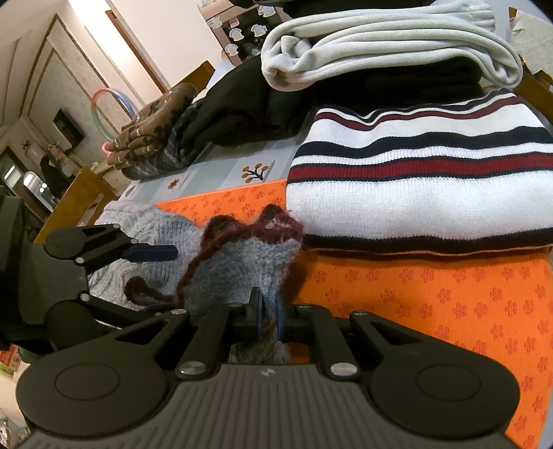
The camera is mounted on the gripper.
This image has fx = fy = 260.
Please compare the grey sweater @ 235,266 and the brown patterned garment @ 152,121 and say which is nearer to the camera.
The grey sweater is closer.
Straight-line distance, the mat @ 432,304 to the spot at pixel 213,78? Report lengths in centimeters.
Around 74.3 cm, point to point.
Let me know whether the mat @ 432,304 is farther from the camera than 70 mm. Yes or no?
Yes
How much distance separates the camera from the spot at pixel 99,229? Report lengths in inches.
Its depth is about 8.4 in.
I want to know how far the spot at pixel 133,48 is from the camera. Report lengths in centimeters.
It's 199.3 cm away.
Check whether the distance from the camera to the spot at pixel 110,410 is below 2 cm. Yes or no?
No
